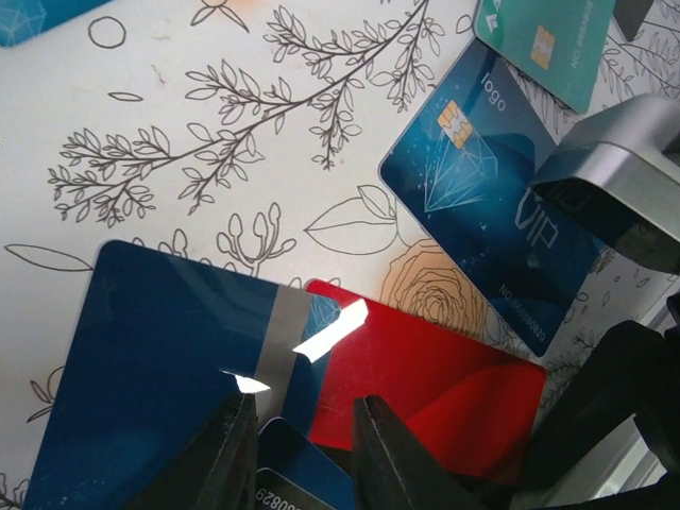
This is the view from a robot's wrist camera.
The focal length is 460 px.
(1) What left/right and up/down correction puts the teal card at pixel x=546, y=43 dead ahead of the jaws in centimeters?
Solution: For a straight-on approach to the teal card at pixel x=546, y=43, shift the end effector 7.1 cm right and 7.1 cm up.
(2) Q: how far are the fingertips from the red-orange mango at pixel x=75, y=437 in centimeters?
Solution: This image doesn't seem to have a red-orange mango in it.
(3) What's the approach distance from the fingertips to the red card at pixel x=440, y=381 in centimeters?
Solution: The fingertips would draw level with the red card at pixel x=440, y=381 after a forward move of 2.7 cm.
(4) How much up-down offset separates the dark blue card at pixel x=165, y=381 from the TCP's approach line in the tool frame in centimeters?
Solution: In the gripper frame, the vertical correction needed to align with the dark blue card at pixel x=165, y=381 is 1.0 cm up.
